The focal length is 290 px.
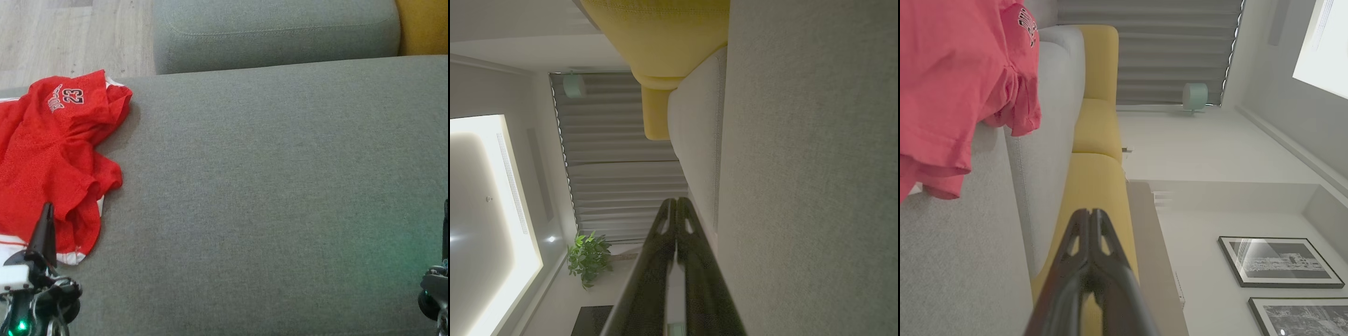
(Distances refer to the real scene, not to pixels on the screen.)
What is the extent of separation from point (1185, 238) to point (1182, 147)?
3.311ft

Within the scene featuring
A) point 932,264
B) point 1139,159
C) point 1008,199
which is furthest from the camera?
point 1139,159

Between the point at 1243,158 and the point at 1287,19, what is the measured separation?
1.744 metres

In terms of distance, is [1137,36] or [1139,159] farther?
[1137,36]

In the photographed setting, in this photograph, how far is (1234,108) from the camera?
4084 mm

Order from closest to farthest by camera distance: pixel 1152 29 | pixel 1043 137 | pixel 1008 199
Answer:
pixel 1008 199 → pixel 1043 137 → pixel 1152 29

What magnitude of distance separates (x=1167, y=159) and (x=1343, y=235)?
1336mm

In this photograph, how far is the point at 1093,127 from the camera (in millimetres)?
2168

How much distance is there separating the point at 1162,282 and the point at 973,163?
126.1cm

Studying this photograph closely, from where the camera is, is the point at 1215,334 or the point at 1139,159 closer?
the point at 1215,334

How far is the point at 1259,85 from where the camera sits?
12.194ft

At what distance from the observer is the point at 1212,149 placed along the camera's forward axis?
278.8 cm

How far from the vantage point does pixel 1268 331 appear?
143.6 cm

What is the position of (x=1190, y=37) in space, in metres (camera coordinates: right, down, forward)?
(0.777, -1.547, 3.681)

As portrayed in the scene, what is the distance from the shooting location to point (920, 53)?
0.388 ft

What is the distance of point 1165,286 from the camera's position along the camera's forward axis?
1.341m

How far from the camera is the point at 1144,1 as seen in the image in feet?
11.320

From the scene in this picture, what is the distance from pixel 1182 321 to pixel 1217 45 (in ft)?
11.320

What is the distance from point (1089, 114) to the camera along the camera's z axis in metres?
2.397

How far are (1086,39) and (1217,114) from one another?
1.891 m

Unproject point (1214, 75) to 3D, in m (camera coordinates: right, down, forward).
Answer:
(1.130, -1.166, 3.935)

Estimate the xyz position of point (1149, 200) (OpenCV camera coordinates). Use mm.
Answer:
(173, 224, 1989)

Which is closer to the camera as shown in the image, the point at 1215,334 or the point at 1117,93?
the point at 1215,334
